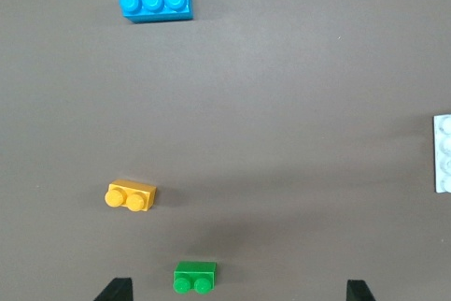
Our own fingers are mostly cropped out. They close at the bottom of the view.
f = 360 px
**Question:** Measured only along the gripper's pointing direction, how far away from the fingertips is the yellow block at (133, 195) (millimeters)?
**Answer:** 370 millimeters

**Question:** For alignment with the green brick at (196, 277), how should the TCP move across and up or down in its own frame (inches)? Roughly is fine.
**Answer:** 4 inches to the left; 7 inches down

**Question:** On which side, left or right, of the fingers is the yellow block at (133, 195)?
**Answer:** left

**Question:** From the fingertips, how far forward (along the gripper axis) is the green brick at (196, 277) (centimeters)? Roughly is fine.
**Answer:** 39 centimeters

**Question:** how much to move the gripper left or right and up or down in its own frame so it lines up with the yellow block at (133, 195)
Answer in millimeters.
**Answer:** 184 millimeters to the left; 37 millimeters down

